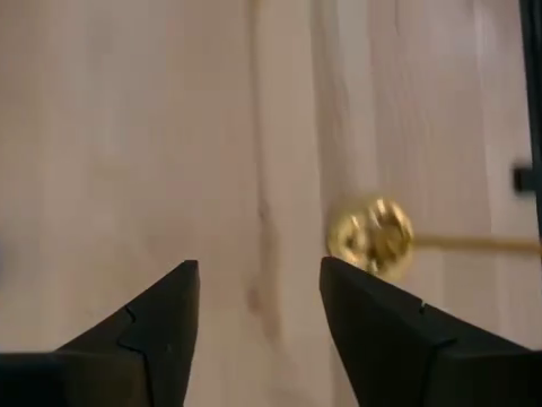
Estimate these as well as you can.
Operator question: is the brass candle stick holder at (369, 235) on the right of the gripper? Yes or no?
Yes.
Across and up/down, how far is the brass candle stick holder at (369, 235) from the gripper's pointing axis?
95 mm right, then 54 mm down.
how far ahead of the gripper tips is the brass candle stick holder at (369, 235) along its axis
~144 mm.
